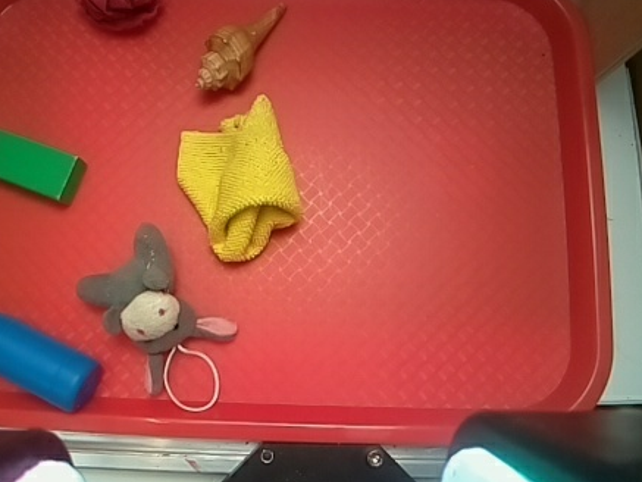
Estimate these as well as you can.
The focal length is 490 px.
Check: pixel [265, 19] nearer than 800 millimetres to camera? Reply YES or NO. YES
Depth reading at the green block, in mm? 272 millimetres
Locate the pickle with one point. can't see any pickle
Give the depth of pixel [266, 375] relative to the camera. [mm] 277 millimetres
